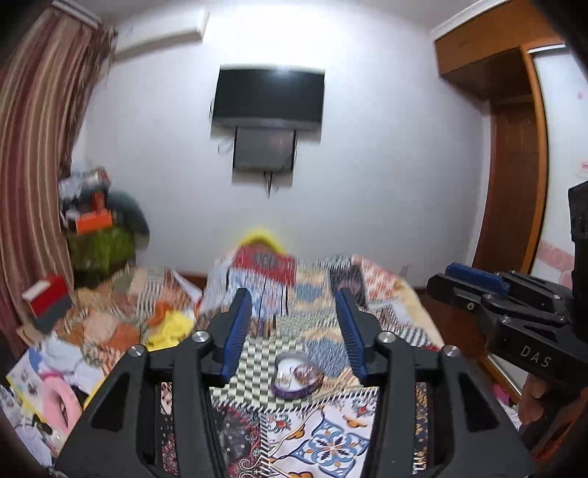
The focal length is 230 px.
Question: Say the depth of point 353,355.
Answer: Approx. 7.8 cm

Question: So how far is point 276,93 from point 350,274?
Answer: Approx. 120.8 cm

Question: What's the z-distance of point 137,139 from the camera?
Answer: Approx. 129.7 cm

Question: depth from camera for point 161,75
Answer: Approx. 117.4 cm

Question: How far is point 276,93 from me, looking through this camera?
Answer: Approx. 126.7 cm

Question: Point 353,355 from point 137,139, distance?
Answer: Approx. 189.2 cm

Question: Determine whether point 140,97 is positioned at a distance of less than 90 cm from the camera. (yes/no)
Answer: No

